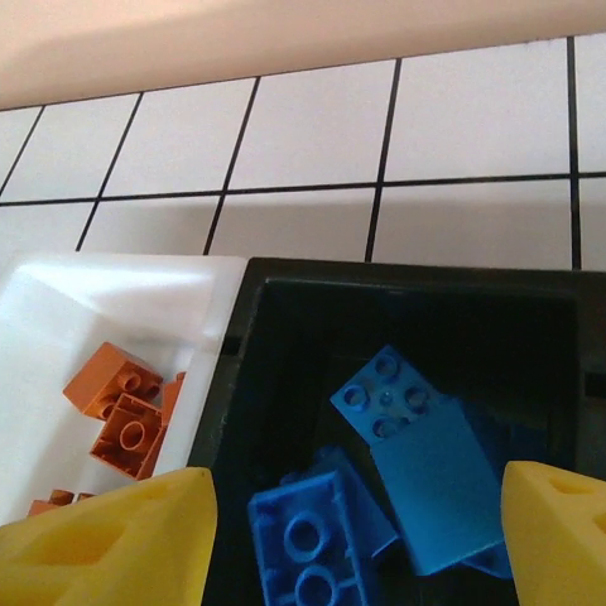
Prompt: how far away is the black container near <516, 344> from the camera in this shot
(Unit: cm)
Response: 16.8 centimetres.

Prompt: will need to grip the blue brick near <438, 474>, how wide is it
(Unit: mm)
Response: 36 millimetres.

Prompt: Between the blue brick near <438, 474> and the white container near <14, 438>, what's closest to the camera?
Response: The blue brick.

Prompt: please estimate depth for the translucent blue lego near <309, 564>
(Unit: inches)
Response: 6.0 inches.

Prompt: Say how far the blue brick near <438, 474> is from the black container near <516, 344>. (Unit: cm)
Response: 5.0 centimetres.

